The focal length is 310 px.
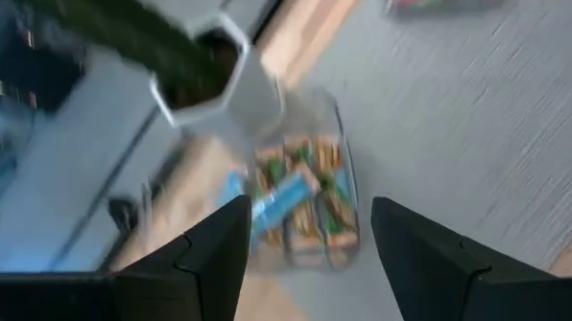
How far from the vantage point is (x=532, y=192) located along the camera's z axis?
314 mm

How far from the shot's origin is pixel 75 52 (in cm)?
263.1

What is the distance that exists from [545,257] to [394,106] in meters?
0.22

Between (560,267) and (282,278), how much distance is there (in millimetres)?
291

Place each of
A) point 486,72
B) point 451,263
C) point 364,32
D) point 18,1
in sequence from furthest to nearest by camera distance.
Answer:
point 364,32, point 486,72, point 18,1, point 451,263

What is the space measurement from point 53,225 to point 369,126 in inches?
101.69

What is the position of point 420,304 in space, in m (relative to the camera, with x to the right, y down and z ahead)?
(0.035, 0.037, 0.080)

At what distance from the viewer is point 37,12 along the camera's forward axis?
0.24 metres

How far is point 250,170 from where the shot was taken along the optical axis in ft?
1.55

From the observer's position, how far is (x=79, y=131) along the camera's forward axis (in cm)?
241.1

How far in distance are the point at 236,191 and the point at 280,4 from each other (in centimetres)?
34.6

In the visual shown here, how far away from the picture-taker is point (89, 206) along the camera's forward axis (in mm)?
2104

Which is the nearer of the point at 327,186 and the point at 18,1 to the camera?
the point at 18,1

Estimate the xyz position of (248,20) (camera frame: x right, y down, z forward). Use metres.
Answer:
(-0.218, -0.806, 1.780)

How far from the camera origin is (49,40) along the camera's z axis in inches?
97.46

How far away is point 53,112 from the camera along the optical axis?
2.68 metres

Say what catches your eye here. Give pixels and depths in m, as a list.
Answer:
- cactus (123, 32): 0.266 m

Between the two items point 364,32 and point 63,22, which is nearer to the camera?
point 63,22
